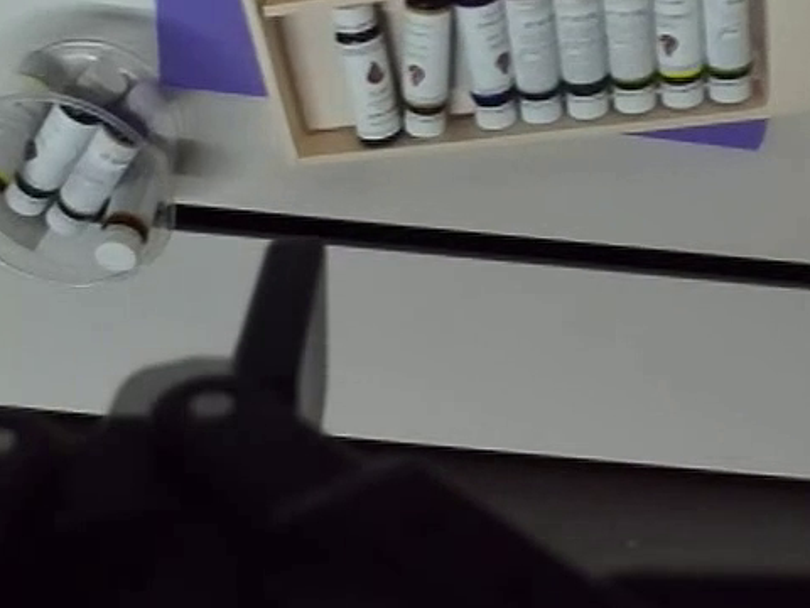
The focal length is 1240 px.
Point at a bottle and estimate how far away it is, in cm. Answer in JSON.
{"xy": [370, 83], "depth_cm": 62.9}
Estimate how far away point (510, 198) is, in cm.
70.0
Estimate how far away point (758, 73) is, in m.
0.628
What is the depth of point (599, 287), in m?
0.734
